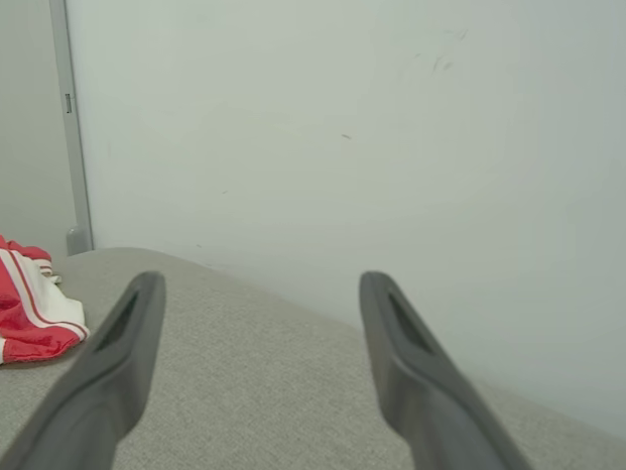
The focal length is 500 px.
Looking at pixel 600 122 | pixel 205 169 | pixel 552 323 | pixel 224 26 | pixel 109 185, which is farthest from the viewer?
pixel 109 185

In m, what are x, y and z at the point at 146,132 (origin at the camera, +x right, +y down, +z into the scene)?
(-0.292, -0.181, 0.851)

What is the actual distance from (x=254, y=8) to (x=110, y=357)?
669 millimetres

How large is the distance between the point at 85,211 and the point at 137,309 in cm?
102.7

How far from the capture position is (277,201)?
2.354 ft

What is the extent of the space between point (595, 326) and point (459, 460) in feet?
1.73

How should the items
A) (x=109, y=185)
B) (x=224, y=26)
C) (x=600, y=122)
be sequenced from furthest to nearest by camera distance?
(x=109, y=185), (x=224, y=26), (x=600, y=122)

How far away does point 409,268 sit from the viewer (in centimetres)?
62.5

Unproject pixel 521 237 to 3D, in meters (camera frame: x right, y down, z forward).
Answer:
(0.218, 0.003, 0.544)

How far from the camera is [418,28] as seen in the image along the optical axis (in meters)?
0.56

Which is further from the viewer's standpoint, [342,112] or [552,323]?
[342,112]

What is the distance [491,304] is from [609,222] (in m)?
0.14

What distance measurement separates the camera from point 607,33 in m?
0.47

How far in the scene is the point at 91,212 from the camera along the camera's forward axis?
101.7 centimetres

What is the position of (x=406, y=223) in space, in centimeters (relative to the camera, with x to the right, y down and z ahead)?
(11.1, -1.4, 61.3)

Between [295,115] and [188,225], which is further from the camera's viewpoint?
[188,225]

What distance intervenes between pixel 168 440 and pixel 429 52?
0.47 meters

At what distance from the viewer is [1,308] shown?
407mm

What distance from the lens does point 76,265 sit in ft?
1.94

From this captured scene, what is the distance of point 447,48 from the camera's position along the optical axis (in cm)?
54.3

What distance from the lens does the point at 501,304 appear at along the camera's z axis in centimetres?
57.1

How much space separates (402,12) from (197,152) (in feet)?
1.25

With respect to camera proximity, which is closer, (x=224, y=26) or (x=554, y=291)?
(x=554, y=291)
